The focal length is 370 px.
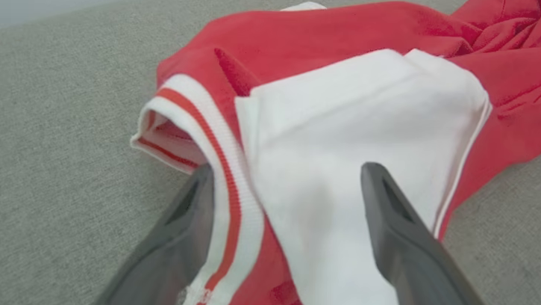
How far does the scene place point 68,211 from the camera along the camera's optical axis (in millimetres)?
169

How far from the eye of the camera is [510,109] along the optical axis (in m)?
0.199

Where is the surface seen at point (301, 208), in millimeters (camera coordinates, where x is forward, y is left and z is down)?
(126, -11, 19)

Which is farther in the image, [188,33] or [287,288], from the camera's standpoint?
[188,33]

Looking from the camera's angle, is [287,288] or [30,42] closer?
[287,288]

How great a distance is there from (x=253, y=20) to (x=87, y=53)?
12.2cm

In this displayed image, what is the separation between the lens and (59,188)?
0.575 feet

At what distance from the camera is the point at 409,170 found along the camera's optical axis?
0.155 metres

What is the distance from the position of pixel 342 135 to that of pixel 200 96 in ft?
0.180

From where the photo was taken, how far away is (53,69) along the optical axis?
0.229 meters

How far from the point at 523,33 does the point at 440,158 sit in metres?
0.141

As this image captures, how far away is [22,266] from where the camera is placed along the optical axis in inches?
6.03

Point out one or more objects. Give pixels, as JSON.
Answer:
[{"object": "garment", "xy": [360, 36]}]

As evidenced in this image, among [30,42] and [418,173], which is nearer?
[418,173]

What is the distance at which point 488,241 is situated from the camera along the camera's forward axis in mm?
183

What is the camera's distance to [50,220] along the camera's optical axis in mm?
166

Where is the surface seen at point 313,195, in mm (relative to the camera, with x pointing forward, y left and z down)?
(129, -15, 15)

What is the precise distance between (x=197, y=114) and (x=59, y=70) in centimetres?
15.7
